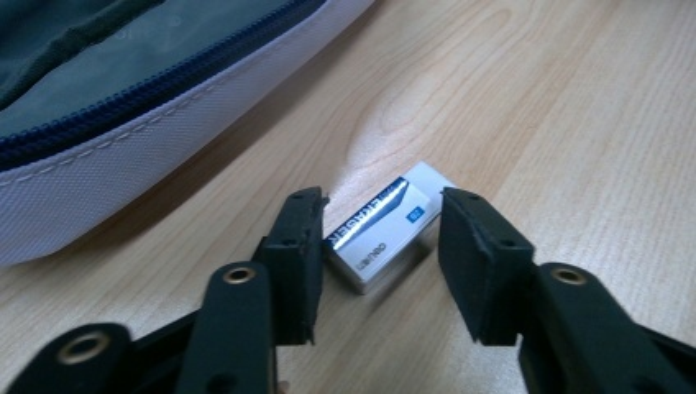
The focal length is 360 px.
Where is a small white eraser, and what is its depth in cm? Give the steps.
Position in the image: (368, 242)
Opposite edges: (371, 198), (410, 243)
Size in the image = √((410 - 371)² + (243 - 198)²) = 60 px
Real size ≈ 1.8 cm
Distance from the camera = focal length · real size / size in the image = 360 · 1.8 / 60 = 10.8 cm
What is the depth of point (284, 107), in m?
0.144
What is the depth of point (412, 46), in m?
0.164
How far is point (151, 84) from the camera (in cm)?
7.5
